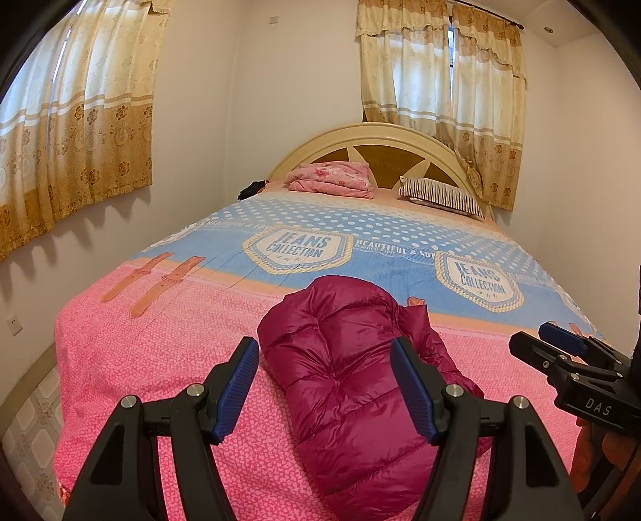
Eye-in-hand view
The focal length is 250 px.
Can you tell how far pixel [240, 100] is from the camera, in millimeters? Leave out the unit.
1730

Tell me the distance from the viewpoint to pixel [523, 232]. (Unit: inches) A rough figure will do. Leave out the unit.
65

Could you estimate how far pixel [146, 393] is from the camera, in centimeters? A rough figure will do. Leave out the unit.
25

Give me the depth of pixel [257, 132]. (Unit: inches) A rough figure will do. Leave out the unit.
73

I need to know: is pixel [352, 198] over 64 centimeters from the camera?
Yes.

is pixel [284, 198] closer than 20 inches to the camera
No.

